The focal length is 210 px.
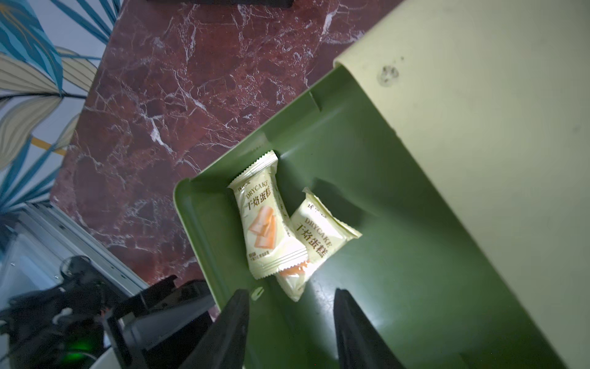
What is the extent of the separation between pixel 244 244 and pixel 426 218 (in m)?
0.14

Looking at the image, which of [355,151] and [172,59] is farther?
[172,59]

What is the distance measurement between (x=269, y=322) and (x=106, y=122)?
1.768 ft

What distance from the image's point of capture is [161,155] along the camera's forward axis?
0.41 metres

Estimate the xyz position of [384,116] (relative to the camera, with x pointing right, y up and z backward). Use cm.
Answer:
(4.5, 2.9, -9.9)

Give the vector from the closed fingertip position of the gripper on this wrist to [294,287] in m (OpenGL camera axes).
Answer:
(0.003, -0.031, -0.076)

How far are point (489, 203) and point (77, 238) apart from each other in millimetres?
682

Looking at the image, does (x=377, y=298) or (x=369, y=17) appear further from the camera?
(x=369, y=17)

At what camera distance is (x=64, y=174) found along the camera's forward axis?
0.48m

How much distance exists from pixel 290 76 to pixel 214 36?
0.578ft

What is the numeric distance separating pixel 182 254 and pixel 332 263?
329 millimetres

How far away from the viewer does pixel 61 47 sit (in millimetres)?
460

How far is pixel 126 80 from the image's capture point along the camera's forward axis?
17.73 inches

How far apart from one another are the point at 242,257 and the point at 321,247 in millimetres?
64

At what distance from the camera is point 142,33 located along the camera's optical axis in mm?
445

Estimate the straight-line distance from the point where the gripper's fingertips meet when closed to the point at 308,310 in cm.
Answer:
10.0

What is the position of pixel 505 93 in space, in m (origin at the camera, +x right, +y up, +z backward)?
(0.089, 0.034, -0.086)

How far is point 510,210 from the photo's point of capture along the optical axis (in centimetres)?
8.4

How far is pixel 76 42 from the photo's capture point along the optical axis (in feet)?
1.56

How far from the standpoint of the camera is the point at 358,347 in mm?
65

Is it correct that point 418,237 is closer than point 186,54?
Yes

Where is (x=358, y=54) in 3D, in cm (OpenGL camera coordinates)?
(3.4, 5.9, -10.4)

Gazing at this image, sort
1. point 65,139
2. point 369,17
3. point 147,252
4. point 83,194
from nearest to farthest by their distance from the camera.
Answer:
point 369,17 < point 147,252 < point 83,194 < point 65,139

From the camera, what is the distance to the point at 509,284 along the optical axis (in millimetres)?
83

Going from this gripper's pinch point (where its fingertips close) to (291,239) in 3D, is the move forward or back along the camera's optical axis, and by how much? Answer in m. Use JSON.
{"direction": "forward", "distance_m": 0.056}

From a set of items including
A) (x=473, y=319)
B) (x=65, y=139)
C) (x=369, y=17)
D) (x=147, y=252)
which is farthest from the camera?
(x=65, y=139)

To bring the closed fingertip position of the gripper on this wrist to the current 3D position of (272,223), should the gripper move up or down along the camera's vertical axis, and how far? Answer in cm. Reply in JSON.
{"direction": "up", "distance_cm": 2.1}
